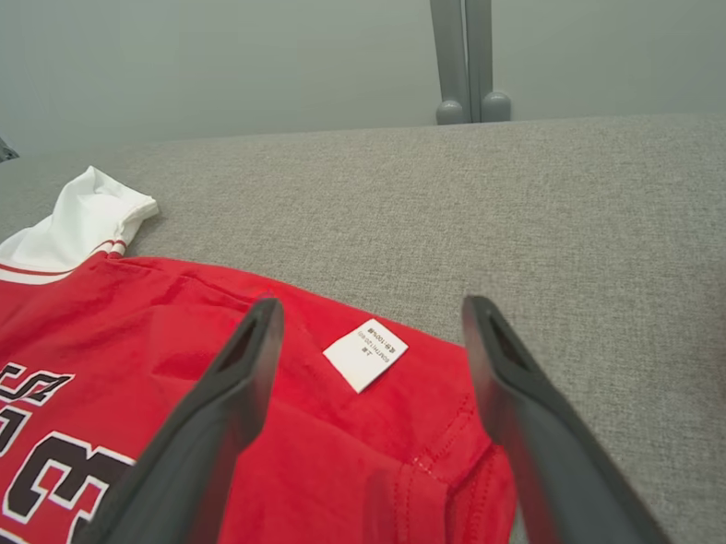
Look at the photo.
<question>What's the range from the camera to the grey post seen at [480, 28]? Report lengths in metres. Number only.</question>
<answer>0.520</answer>
<question>What's the range from the camera to the point at [360, 313]? Report lengths in metres. Number only.</question>
<answer>0.219</answer>
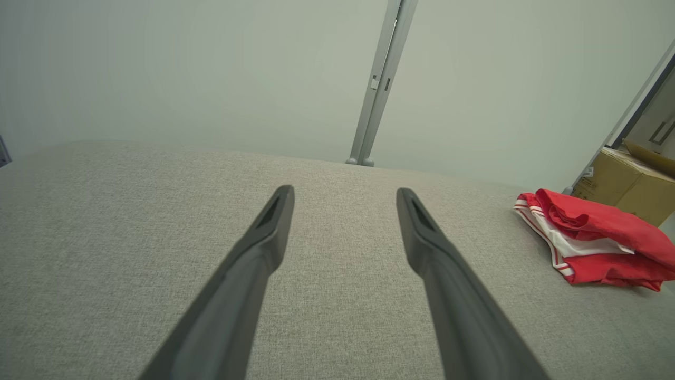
<question>What's the range from the camera to the point at [266, 189]? Report lengths in metres. Number only.</question>
<answer>0.351</answer>
<question>What's the range from the camera to the garment seen at [595, 237]? Report lengths in metres. Number only.</question>
<answer>0.323</answer>
